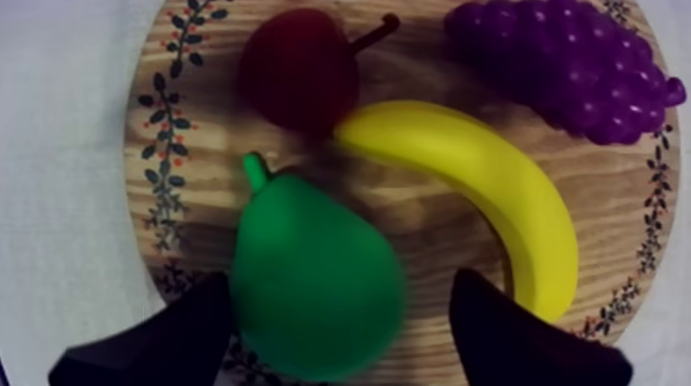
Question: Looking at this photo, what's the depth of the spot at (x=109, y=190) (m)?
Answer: The camera is 0.159 m from the spot at (x=109, y=190).

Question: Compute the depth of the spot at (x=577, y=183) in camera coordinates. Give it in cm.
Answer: Maybe 18.6 cm.

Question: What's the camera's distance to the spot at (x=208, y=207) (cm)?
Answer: 15.9 cm or so.

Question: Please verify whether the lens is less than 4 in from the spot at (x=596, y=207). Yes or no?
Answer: No

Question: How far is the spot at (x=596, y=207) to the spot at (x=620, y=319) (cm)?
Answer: ~7.1 cm

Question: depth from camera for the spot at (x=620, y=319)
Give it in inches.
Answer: 7.4 in.

